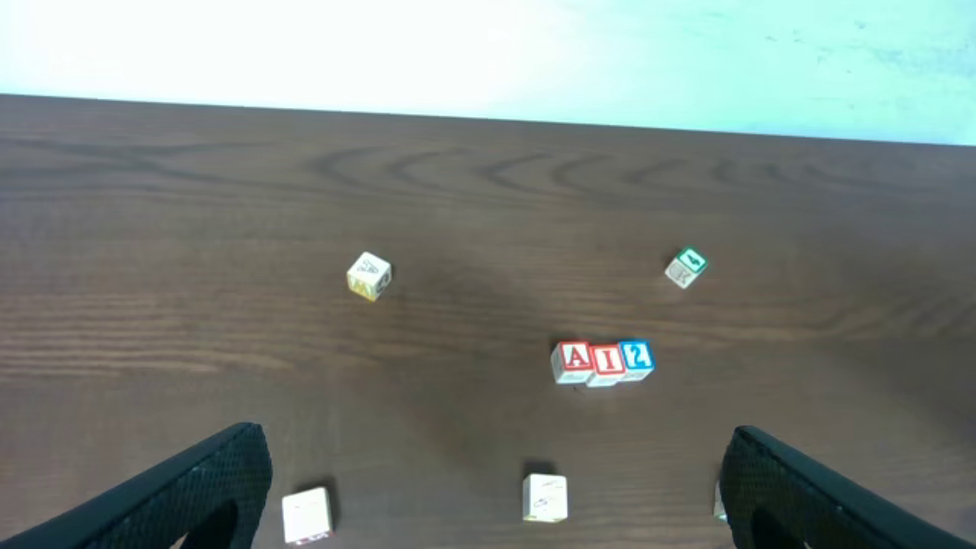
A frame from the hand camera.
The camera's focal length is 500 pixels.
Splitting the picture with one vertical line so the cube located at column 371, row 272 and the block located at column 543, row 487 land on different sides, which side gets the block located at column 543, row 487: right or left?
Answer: right
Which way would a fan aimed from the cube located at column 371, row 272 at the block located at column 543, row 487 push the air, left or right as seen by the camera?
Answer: right
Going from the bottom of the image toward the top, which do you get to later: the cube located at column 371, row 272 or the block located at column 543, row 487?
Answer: the cube
